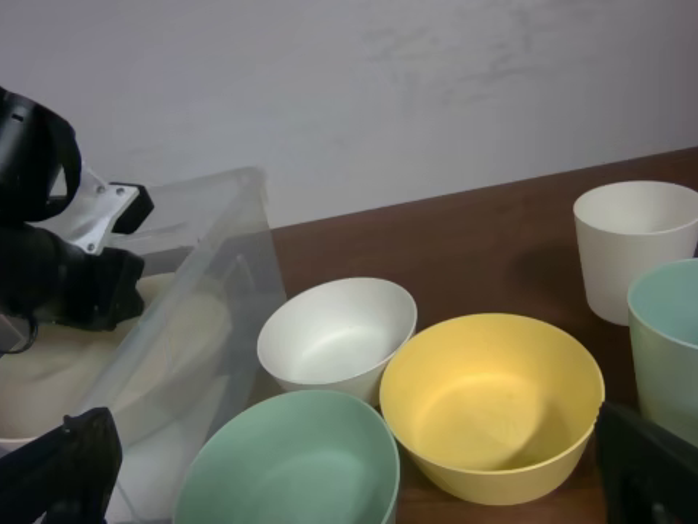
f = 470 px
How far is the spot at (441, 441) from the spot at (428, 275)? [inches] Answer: roughly 8 in
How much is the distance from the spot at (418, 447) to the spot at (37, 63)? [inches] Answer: roughly 24 in
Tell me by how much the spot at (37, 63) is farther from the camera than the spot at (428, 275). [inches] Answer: roughly 4 in
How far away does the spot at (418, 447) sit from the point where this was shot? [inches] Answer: roughly 11 in
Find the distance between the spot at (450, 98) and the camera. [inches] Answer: roughly 22 in
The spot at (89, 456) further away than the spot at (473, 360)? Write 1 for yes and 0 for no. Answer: 0
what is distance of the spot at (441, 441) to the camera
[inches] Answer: roughly 12 in
